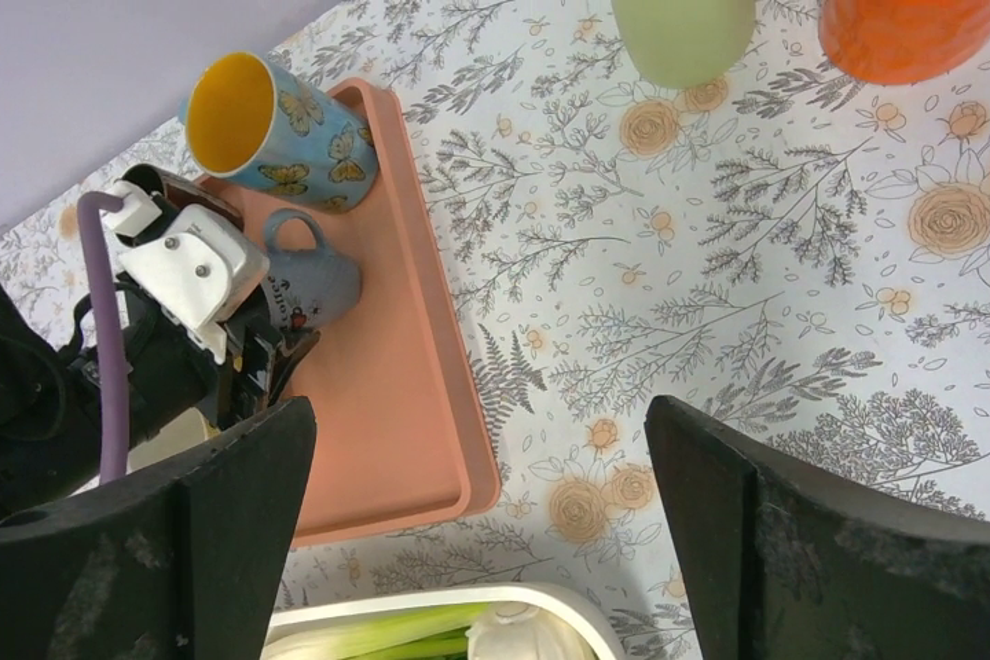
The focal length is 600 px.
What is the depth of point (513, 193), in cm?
44.1
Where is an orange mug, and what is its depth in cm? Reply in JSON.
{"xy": [895, 41], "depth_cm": 30.6}
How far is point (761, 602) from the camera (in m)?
0.09
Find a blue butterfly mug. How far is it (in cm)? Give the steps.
Position in the image: (277, 138)
Edge pixels: (256, 188), (307, 85)
Size in pixels = sqrt((307 - 256)**2 + (188 - 85)**2) = 115 px
True size ~ 7.7 cm
Distance from the camera = focal length * true size / size in pixels = 600 * 7.7 / 115 = 40.2 cm
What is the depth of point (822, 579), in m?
0.07
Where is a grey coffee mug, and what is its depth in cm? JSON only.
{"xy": [312, 275], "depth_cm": 41.2}
